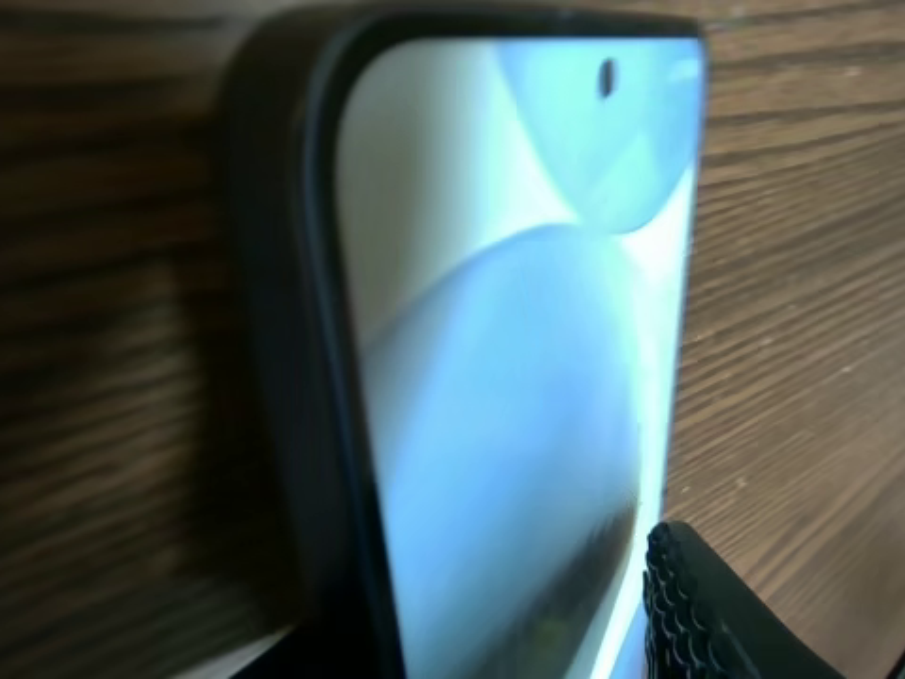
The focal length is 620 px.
Q: Per the end effector's camera, does it need to go up or down to point at the phone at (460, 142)?
A: up
Q: Left/right offset of the phone with respect to the end effector? (in m)
A: left 0.005
